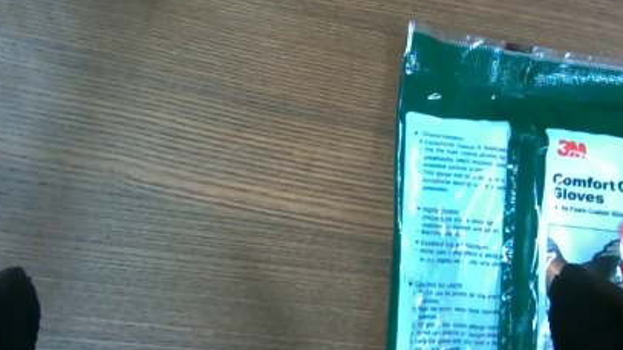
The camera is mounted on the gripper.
Check the distance from my fingertips to the green packet.
[A] 0.086 m
[B] 0.367 m
[C] 0.042 m
[D] 0.178 m
Answer:
[D]
